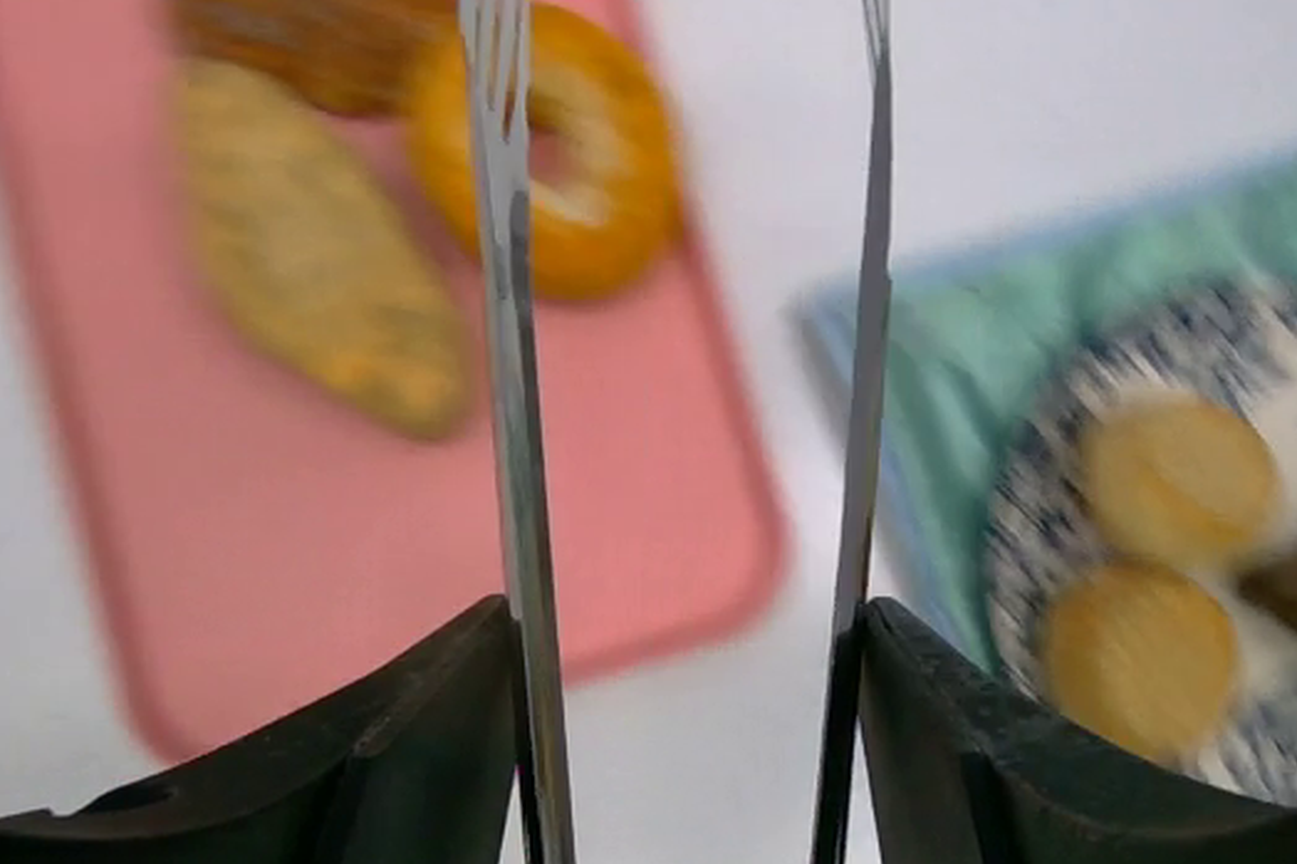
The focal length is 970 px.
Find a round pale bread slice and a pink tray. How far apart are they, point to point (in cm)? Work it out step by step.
Round pale bread slice: pixel (1137, 639), depth ~ 30.7 cm
Pink tray: pixel (280, 545), depth ~ 31.6 cm
Gap across the image ~ 27.8 cm
Depth gap = 31.6 - 30.7 = 0.9 cm
Straight-line distance = sqrt(gap across the image**2 + depth gap**2) = sqrt(27.8**2 + 0.9**2) = 27.8 cm
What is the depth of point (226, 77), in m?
0.289
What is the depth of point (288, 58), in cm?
30.7
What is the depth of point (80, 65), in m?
0.321
